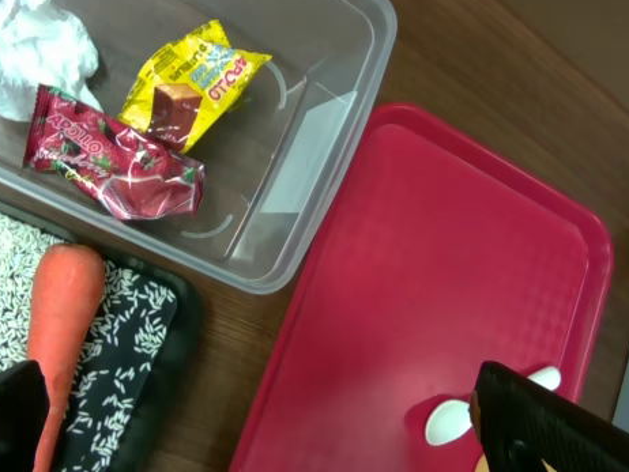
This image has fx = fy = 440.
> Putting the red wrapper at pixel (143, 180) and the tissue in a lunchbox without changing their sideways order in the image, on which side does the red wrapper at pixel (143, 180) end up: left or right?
right
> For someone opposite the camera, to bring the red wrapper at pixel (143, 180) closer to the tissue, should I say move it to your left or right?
right
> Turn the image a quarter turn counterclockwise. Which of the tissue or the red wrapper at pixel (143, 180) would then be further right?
the red wrapper
